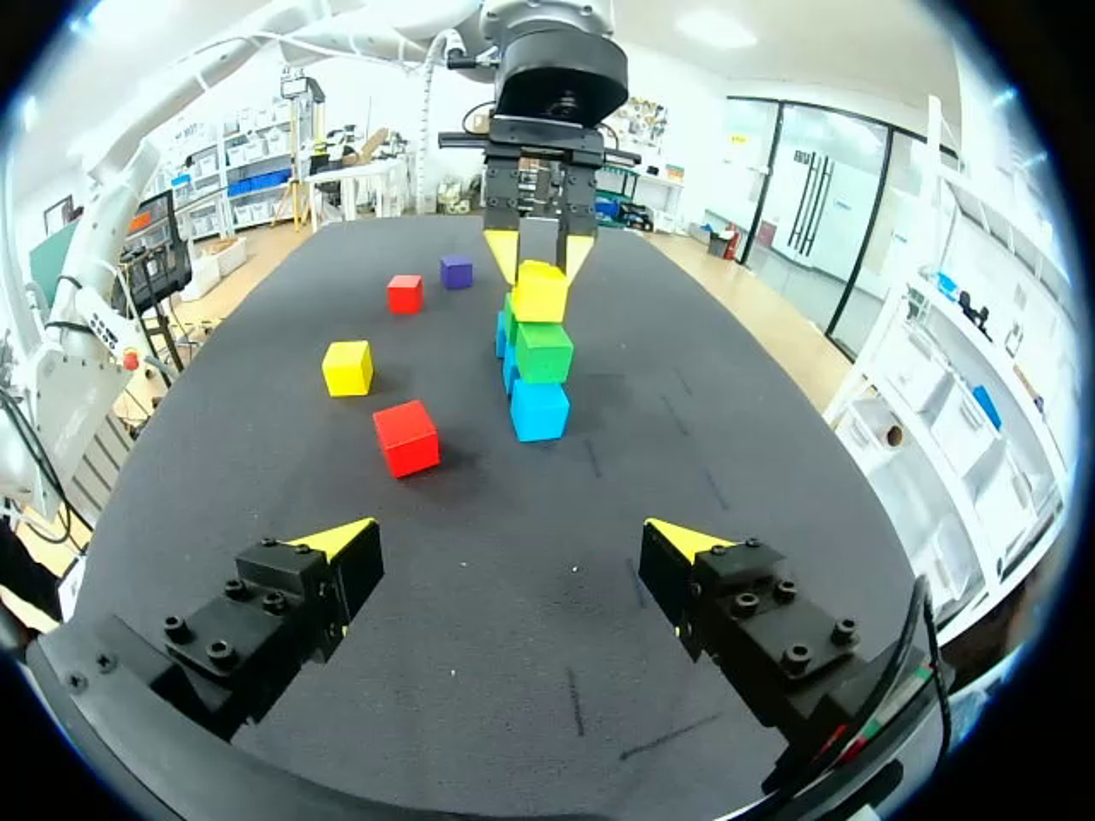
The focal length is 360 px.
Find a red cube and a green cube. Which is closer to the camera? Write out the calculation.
Red cube: pixel (404, 426), depth ~ 19.7 cm
Green cube: pixel (544, 349), depth ~ 21.9 cm
Comparison: 19.7 < 21.9
Closer: red cube
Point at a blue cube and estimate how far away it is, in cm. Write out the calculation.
Position in the image: (538, 409)
Edge pixels: (536, 440), (542, 385)
Span in the image = sqrt((542 - 536)**2 + (440 - 385)**2) = 55 px
Physical span ~ 3.6 cm
Distance = focal length * physical span / span in the image = 360 * 3.6 / 55 = 23.6 cm
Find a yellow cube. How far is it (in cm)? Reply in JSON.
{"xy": [348, 363], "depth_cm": 23.3}
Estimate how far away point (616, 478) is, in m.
0.22
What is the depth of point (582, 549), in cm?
18.2
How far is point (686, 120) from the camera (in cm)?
327.3
